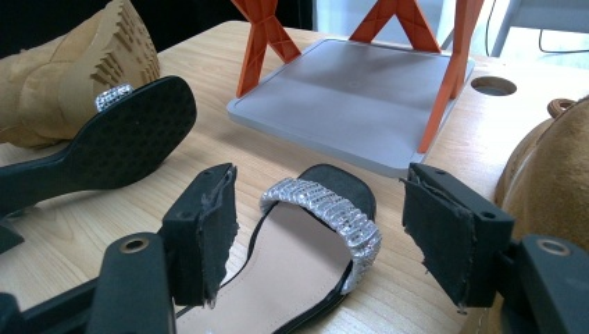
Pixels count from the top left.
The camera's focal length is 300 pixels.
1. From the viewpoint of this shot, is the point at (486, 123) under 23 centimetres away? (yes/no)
no
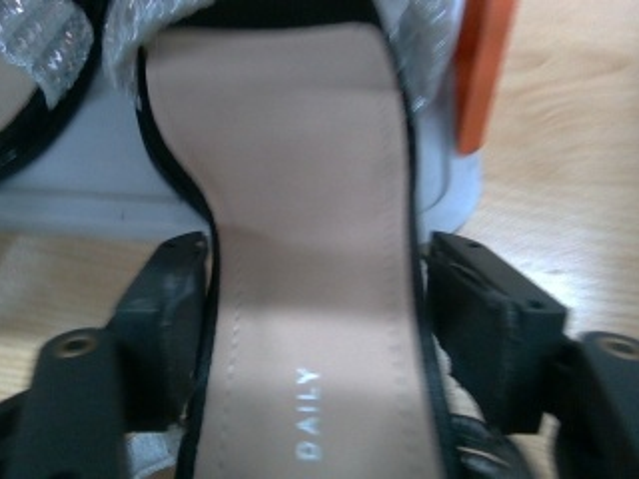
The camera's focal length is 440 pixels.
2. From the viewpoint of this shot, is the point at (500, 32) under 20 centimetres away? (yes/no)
yes
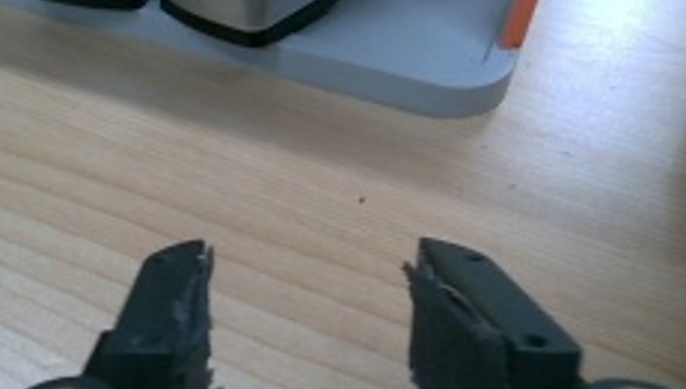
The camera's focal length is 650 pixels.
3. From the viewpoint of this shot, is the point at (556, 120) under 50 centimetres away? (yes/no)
yes
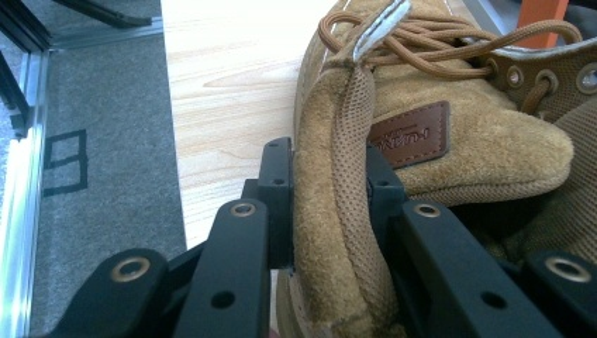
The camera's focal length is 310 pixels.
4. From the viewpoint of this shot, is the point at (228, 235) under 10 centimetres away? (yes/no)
yes
